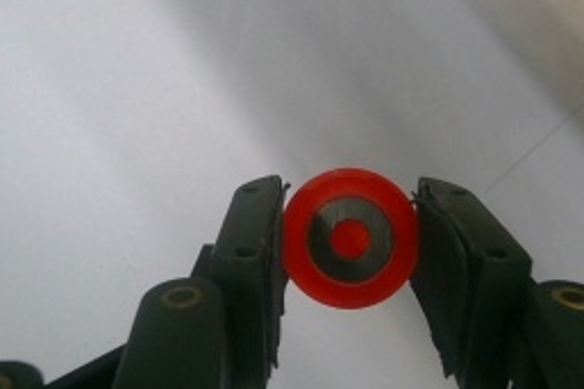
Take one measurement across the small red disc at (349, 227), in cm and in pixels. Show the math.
Real size ≈ 2.6 cm
Edges: (349, 169), (349, 308)
Apparent size = 308 − 169 = 139 px
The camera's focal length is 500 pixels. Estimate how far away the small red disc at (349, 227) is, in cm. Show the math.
Distance from the camera = focal length × real size / apparent size = 500 × 2.6 / 139 = 9.4 cm
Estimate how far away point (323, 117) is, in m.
0.20
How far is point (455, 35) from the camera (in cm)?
20.4
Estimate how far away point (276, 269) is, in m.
0.09
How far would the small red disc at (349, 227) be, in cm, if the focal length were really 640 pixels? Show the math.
Distance from the camera = focal length × real size / apparent size = 640 × 2.6 / 139 = 12.0 cm
